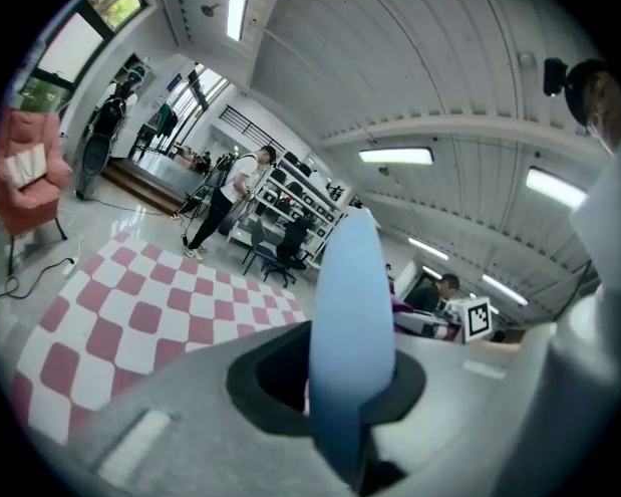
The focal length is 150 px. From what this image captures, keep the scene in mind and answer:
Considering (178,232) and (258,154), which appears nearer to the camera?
(258,154)

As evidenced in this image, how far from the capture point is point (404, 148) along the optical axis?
1.447m

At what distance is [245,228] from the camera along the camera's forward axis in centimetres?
302.5

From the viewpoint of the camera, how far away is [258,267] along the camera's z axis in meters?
2.478

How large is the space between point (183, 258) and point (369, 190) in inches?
168.50

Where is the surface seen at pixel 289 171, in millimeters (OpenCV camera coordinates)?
(-417, -1504, 2751)

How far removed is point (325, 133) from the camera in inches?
103.84

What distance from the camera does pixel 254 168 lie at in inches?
58.21

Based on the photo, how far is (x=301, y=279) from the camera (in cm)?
310.6

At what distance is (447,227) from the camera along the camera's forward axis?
2.590 metres

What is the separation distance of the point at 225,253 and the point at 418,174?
346.1 cm

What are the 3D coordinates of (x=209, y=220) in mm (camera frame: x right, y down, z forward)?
(-1176, -324, 1568)

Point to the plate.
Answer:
(352, 334)

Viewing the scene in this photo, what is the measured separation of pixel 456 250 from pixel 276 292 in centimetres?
449.1

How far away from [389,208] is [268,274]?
3501mm

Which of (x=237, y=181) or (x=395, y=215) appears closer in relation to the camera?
(x=237, y=181)

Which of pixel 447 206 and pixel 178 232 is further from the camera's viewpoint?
pixel 447 206

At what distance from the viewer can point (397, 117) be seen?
1392mm
